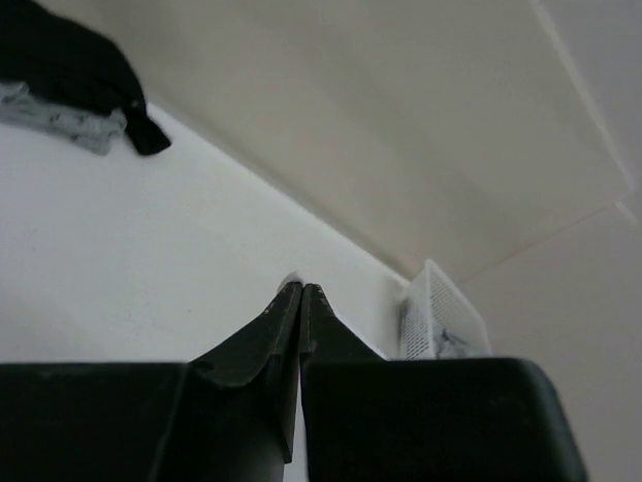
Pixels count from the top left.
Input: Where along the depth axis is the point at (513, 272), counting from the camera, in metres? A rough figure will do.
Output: 1.05 m.
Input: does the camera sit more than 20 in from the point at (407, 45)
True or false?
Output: True.
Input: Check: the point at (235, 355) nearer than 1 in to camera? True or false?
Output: False.
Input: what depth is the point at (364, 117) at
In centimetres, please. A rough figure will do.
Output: 77 cm.
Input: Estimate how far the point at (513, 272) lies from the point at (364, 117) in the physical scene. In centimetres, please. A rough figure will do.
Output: 60 cm.
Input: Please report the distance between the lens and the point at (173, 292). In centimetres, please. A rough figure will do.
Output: 51 cm.
